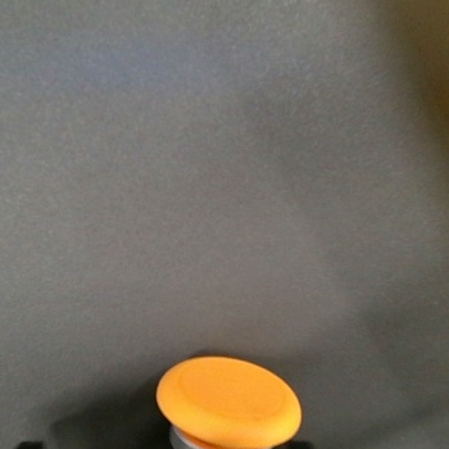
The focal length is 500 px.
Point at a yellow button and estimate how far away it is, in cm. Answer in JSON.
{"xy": [228, 403], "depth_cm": 13.3}
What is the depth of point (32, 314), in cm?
14.5
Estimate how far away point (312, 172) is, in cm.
13.8
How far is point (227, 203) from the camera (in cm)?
13.9
